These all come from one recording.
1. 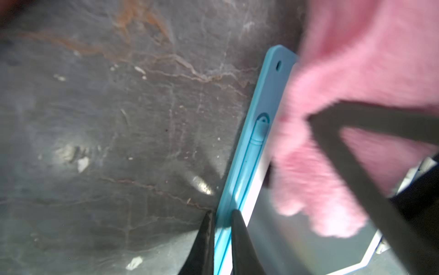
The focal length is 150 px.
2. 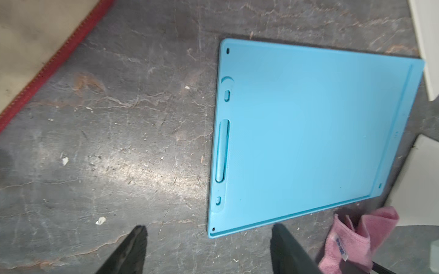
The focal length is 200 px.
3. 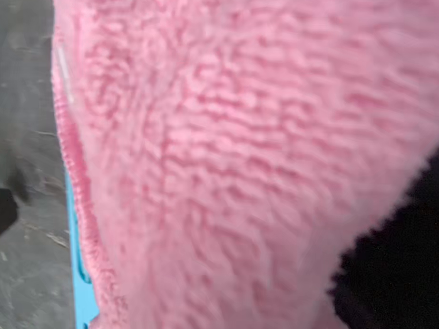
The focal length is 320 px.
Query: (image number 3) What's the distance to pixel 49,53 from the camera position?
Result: 123 mm
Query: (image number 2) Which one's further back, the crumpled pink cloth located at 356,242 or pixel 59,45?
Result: the crumpled pink cloth located at 356,242
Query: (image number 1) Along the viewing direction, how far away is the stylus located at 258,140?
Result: 83 mm
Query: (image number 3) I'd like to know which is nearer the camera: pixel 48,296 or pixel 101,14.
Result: pixel 101,14
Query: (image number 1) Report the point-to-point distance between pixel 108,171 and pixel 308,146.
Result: 91 mm
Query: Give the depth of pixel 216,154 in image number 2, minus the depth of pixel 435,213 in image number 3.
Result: 117 mm
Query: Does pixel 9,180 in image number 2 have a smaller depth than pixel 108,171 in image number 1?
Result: no
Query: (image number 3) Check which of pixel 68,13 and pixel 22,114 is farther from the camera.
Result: pixel 22,114
